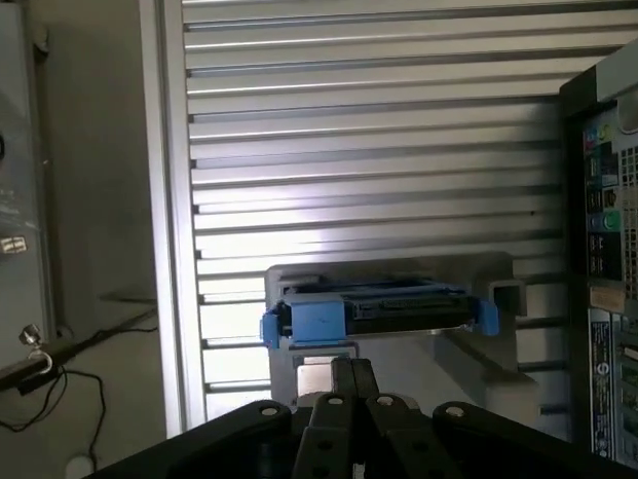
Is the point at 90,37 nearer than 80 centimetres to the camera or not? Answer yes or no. no
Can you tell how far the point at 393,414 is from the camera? about 10 centimetres
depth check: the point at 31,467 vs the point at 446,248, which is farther the point at 31,467
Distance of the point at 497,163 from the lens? about 35 centimetres
